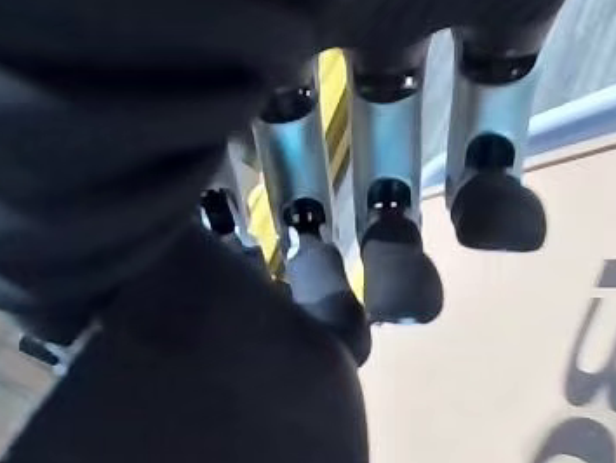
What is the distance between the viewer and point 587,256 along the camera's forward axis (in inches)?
10.12

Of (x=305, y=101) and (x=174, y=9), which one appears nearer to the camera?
(x=174, y=9)

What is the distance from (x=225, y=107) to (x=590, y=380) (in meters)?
0.21

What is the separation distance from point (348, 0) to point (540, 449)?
0.21 meters

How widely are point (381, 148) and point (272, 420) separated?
0.08 meters

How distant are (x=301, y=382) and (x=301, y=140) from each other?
0.07m

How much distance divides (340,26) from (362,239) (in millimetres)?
57

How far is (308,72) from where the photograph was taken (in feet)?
0.37

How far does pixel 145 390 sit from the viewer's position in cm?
6.3

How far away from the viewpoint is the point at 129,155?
0.182 ft

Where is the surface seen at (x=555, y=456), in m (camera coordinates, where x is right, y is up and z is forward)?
(0.100, -0.091, 0.218)

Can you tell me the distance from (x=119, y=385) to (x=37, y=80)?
0.03 meters

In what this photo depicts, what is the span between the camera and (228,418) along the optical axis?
0.224 feet

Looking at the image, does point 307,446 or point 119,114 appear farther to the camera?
point 307,446

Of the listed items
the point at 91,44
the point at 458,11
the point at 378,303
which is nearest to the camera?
the point at 91,44

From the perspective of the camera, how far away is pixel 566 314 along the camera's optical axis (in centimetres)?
25.1

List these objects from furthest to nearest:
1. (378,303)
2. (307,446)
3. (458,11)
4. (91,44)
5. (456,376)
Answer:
(456,376) → (378,303) → (458,11) → (307,446) → (91,44)

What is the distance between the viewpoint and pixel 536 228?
12.7cm

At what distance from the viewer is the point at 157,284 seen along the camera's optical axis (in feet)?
0.23

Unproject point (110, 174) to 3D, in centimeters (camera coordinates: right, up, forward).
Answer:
(-2.0, 0.6, 5.5)

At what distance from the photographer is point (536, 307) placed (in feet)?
0.88

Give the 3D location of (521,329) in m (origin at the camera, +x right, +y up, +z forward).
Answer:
(0.102, -0.048, 0.268)

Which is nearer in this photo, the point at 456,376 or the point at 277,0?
the point at 277,0
